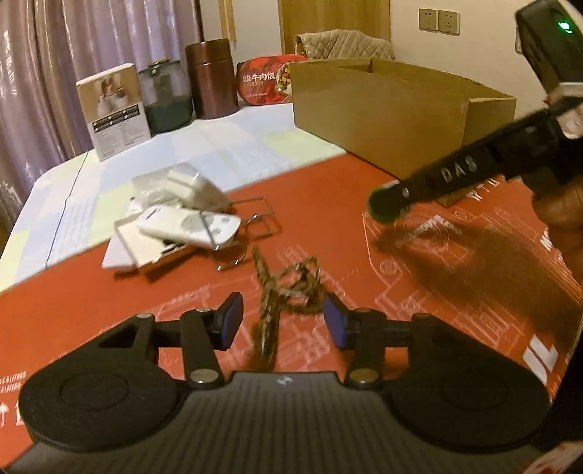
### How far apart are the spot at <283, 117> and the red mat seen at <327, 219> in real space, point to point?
~35.6 cm

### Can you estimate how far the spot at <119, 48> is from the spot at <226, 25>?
~61.2 cm

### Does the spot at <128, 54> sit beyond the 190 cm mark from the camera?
Nope

